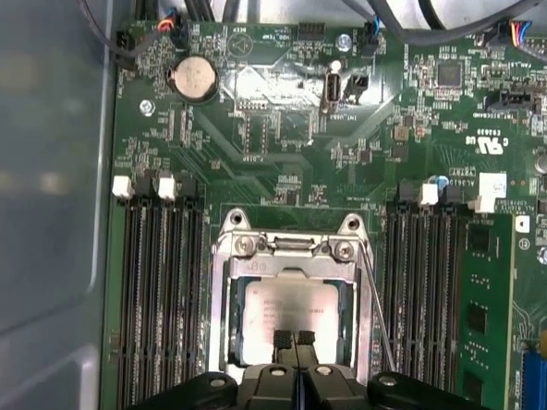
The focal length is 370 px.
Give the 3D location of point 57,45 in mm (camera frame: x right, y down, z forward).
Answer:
(-82, -60, 137)

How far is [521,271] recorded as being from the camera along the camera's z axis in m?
0.17

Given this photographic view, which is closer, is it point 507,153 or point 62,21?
point 62,21

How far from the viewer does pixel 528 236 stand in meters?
0.17

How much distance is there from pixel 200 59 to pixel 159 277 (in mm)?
106

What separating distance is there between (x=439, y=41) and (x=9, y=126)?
0.18 meters

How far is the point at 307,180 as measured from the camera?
176 mm

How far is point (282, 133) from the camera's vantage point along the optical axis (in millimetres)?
177

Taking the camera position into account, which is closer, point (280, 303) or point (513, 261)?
point (513, 261)

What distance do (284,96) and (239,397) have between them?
0.13 m

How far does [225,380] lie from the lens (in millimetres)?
105

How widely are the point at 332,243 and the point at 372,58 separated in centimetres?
9.2

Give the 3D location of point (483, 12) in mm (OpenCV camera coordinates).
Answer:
(110, -101, 190)

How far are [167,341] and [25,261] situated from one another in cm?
7.5

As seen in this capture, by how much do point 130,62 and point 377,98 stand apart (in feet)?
0.40

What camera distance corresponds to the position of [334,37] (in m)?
0.18

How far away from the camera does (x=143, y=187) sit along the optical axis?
6.31 inches

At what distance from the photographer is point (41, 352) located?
136 millimetres

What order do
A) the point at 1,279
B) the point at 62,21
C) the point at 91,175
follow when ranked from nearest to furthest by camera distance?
the point at 1,279
the point at 62,21
the point at 91,175

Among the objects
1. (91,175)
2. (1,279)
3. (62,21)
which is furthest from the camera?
(91,175)

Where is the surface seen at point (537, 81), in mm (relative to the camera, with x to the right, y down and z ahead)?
(127, -60, 175)

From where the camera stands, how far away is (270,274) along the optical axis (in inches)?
6.62

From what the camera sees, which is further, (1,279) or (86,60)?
(86,60)
